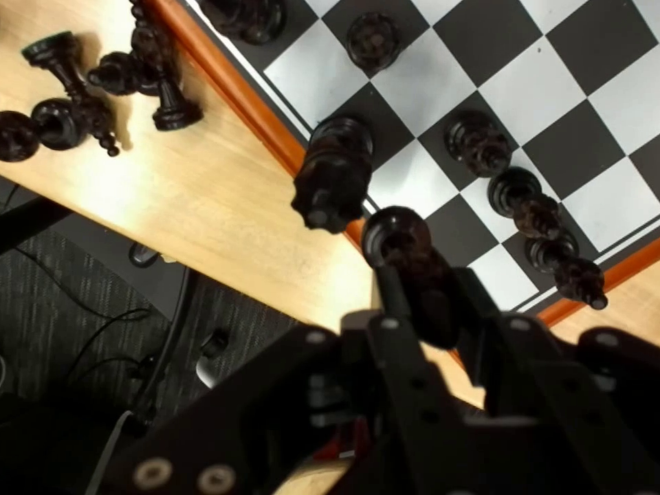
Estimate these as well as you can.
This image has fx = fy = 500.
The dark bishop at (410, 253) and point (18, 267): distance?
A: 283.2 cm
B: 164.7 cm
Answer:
B
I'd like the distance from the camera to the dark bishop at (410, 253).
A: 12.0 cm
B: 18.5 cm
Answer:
B
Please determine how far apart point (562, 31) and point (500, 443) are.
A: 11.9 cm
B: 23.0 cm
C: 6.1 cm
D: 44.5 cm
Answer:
B
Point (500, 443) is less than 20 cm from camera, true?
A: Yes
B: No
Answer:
A
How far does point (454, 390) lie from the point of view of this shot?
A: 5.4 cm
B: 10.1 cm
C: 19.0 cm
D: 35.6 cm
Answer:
D
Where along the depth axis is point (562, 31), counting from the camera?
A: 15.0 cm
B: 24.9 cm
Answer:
B
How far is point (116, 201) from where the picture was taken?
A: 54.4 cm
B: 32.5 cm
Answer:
B
